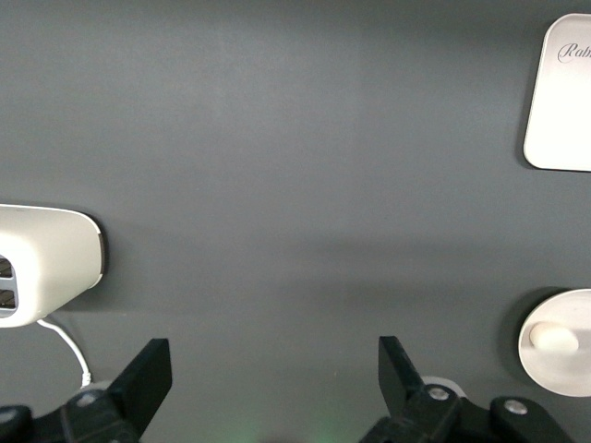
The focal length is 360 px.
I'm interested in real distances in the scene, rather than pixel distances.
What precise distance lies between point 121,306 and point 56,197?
0.21 metres

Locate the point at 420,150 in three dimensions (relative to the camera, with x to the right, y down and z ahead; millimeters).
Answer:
(193, -118, 565)

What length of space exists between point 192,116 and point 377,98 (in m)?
0.29

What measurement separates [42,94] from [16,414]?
1.983 ft

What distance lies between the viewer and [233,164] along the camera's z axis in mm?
571

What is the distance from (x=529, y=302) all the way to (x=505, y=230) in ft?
0.47

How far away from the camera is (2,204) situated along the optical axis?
0.58 metres

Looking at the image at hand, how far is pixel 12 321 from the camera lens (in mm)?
453

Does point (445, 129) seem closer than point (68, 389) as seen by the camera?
Yes

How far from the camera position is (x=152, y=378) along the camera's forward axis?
134 mm

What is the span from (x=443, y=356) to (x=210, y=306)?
0.43 meters

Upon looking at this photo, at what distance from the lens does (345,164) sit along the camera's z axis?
0.57 m

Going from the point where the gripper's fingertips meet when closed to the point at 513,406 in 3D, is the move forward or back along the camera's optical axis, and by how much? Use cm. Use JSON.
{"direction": "back", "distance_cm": 6.8}

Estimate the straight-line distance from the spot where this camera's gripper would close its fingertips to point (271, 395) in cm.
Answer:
56.0

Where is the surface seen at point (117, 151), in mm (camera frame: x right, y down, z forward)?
(-288, -117, 566)

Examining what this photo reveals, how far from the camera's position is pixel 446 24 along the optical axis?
1.721 ft

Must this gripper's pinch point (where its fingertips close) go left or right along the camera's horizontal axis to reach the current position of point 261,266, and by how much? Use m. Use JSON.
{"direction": "left", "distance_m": 0.052}

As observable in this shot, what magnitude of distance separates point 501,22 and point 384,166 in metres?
0.27

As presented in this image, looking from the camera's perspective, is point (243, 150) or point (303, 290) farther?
point (303, 290)

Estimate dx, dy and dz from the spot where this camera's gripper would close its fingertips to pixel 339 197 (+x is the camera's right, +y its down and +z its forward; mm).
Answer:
(77, -107, 417)

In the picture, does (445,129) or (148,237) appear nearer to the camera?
(445,129)

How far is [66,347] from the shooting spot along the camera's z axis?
641 millimetres

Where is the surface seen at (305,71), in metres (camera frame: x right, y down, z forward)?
(0.010, -0.233, 0.540)

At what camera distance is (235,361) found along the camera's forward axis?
0.65 metres

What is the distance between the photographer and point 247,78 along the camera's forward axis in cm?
54.2
